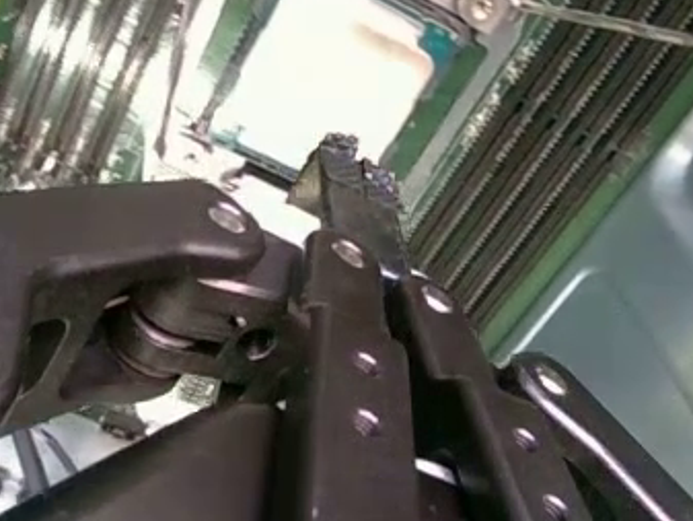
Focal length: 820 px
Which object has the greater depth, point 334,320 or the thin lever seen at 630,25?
I think the thin lever seen at 630,25.

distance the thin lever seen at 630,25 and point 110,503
My estimate is 138 mm.

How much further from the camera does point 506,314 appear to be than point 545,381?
Point 506,314 is 135 mm farther back.

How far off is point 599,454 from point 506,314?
I get 145 mm.

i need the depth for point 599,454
111 mm, roughly.

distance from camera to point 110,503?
That's 65 mm.

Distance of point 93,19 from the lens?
That's 198 mm.

